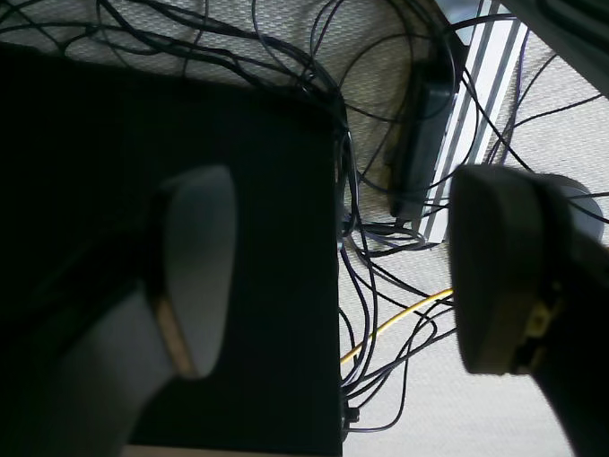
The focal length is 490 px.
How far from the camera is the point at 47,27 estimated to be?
24.08 inches

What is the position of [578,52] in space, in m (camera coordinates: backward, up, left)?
(-0.305, 0.117, -0.182)

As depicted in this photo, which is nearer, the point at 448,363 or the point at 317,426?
the point at 317,426

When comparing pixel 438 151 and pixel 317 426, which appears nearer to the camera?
pixel 317 426

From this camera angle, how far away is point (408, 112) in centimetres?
62.2

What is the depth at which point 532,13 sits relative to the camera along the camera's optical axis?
390 millimetres

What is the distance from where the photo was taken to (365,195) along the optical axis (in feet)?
2.352

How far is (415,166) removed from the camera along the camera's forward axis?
25.88 inches

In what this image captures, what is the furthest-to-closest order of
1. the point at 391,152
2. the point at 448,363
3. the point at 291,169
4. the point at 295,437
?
the point at 448,363
the point at 391,152
the point at 291,169
the point at 295,437

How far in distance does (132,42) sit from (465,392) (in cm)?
87.1

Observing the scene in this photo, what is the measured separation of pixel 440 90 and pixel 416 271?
0.312 metres

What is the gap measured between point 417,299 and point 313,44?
0.443 m

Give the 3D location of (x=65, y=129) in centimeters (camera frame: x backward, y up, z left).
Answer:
(-50.1, 9.7, 23.1)

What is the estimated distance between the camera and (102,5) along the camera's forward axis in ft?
1.940

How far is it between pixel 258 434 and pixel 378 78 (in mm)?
479

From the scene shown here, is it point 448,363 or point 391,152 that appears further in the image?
point 448,363

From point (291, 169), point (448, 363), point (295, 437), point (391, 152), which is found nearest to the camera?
point (295, 437)

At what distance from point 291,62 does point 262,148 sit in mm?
166

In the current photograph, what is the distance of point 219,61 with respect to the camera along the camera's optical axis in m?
0.621

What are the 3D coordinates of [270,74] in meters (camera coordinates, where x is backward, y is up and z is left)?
(-0.627, 0.195, 0.041)

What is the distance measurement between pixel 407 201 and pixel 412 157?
7.4 cm

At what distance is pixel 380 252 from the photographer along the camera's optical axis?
0.768 m

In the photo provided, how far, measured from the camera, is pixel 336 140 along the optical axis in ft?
1.840
